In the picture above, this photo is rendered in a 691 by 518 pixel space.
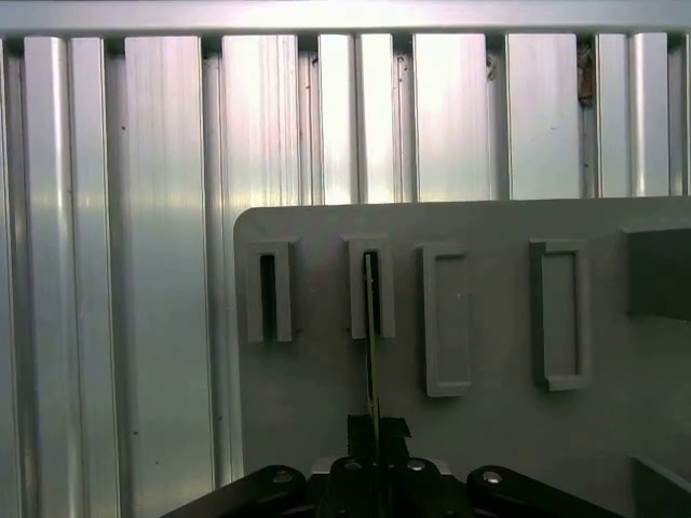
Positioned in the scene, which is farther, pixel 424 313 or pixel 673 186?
pixel 673 186

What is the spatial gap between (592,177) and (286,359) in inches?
5.97

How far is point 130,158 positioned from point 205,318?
7.4 cm

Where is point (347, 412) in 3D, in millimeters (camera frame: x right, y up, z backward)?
(1, -59, -172)

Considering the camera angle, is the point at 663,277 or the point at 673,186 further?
the point at 673,186

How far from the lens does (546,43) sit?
7.09 inches

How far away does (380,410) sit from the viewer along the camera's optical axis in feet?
0.561

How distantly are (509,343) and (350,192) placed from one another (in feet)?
0.294

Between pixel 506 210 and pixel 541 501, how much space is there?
10.9 cm

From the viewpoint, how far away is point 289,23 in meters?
0.176

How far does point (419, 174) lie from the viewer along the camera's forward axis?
0.179 meters

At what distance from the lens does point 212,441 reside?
0.177 metres

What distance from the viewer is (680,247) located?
0.149 metres

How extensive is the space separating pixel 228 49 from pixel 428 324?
13.8 centimetres

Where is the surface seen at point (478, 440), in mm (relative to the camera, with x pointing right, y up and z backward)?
(55, -72, -174)

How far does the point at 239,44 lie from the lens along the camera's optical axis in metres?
0.175

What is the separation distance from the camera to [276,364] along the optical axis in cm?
17.1

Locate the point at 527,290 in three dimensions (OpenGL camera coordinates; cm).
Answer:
(7.4, -1.0, -17.3)

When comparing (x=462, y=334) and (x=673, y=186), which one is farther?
(x=673, y=186)

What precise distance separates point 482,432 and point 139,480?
14.4cm

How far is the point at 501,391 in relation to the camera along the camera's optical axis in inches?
6.83
